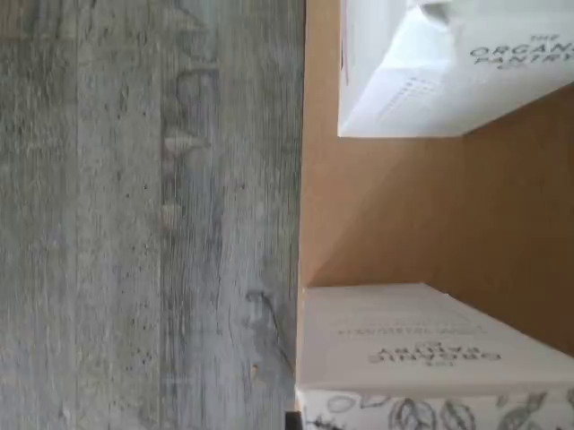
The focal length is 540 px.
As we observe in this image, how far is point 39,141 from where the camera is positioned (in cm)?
35.8

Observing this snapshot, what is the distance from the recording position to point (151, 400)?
364 mm

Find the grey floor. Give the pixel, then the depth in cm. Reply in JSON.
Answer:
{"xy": [134, 216], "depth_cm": 36.1}

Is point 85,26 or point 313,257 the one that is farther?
point 85,26

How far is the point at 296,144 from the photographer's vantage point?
1.191 feet

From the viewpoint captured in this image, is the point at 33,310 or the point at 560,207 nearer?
the point at 560,207

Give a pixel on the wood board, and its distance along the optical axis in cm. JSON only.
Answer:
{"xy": [403, 206], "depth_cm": 29.3}

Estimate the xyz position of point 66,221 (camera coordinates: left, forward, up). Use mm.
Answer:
(151, 360, 2)

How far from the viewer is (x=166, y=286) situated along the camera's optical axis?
14.27 inches

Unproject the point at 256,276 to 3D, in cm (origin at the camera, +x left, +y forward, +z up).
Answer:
(2.6, 36.4, -3.5)

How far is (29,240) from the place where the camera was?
360 mm

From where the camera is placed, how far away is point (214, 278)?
363mm

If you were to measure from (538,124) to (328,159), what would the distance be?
0.371 feet

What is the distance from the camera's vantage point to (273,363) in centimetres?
36.6

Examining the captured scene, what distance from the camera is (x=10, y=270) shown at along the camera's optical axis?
36.0cm

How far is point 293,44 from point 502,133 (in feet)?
0.49

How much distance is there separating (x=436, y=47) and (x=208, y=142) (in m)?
0.25

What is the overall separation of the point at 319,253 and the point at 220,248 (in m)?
0.09

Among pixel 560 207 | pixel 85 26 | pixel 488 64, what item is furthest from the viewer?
pixel 85 26
